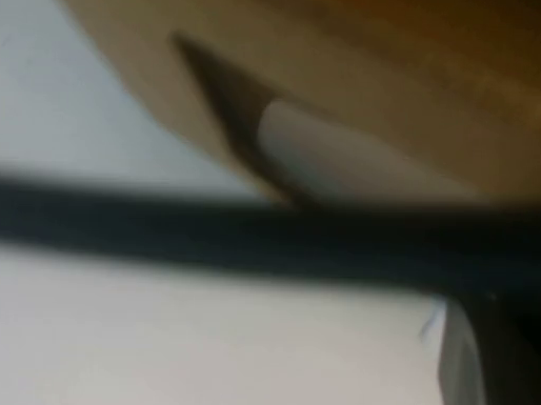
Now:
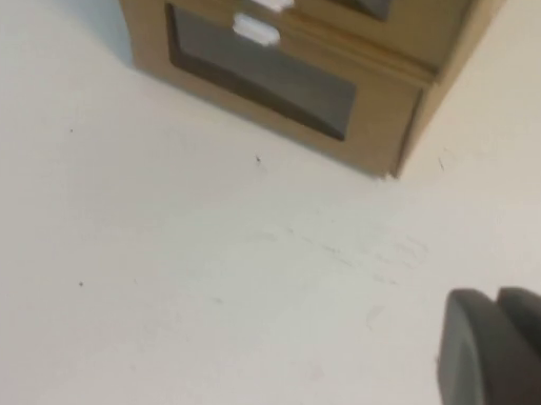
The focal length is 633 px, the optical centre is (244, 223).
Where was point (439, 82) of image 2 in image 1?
out of view
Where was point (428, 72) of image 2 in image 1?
out of view
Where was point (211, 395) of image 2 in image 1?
out of view
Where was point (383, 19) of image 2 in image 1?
out of view
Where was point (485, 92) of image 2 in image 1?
out of view
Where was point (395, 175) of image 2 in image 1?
out of view
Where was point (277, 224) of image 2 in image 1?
out of view
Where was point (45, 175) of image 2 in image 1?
[132, 305]
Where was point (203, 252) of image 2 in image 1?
out of view
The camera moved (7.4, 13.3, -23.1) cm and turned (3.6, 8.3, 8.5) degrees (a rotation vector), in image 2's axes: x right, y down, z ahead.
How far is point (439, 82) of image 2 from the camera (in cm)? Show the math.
In image 1: out of view, so can't triangulate
Estimated depth ~ 44.8 cm
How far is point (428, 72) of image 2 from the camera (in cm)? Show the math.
In image 1: out of view, so can't triangulate
Estimated depth ~ 43.9 cm
